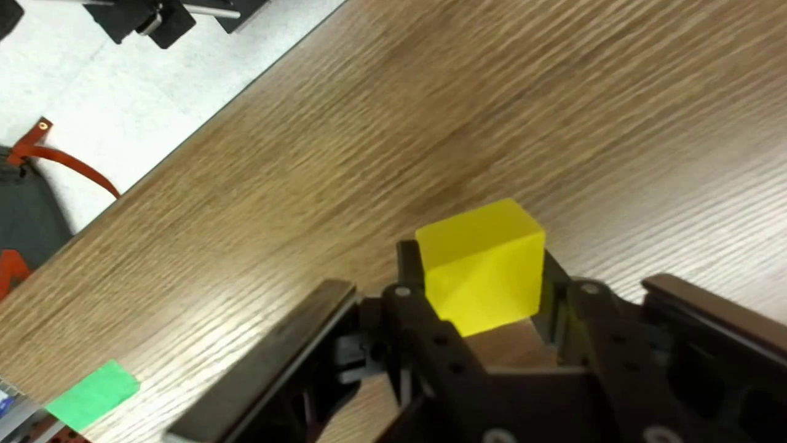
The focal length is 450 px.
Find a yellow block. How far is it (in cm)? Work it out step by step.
Position in the image: (486, 283)
Endpoints: (469, 210), (504, 325)
Span in the image = √((504 − 469)² + (325 − 210)²) = 120 px
Physical span ≈ 4.0 cm
Depth = focal length × physical span ÷ span in the image = 450 × 4.0 ÷ 120 = 15.0 cm
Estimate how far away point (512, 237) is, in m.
0.139
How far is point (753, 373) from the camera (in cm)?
9.7
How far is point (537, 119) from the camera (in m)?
0.179
